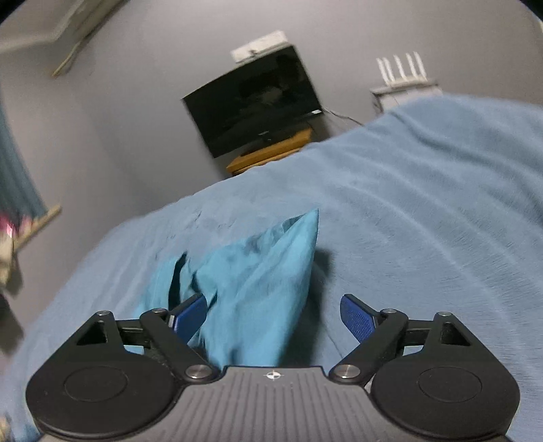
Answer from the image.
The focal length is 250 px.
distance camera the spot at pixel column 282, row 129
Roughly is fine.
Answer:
It's about 142 centimeters away.
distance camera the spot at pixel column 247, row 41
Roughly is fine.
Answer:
It's about 120 centimeters away.
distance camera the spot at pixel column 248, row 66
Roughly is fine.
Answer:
It's about 119 centimeters away.
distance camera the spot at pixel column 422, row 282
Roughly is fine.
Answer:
It's about 21 centimeters away.
